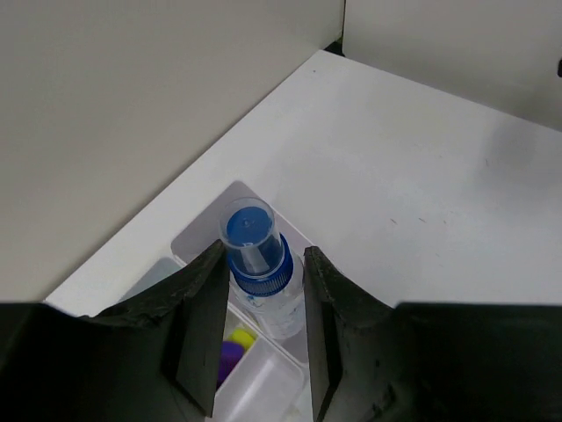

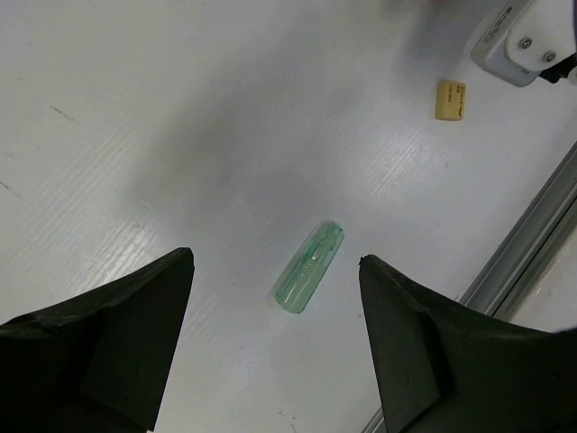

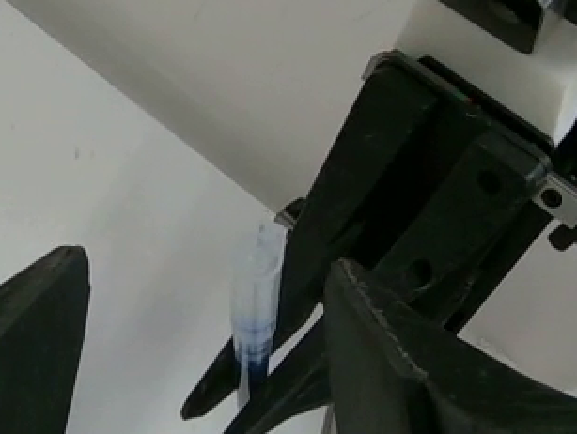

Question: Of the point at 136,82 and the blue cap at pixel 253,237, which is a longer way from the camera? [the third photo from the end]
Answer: point at 136,82

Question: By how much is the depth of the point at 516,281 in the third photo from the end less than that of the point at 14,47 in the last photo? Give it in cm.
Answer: 32.2

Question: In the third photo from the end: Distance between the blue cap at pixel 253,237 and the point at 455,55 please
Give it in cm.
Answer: 64.1

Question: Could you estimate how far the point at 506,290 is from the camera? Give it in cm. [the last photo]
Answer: 90.1

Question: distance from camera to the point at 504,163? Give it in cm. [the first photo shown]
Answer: 49.5

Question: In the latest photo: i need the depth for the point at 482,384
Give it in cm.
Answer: 8.4

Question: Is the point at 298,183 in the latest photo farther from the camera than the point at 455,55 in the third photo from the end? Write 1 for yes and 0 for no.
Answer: 1

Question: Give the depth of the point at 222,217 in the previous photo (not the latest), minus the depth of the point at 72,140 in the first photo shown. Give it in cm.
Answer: -6.4

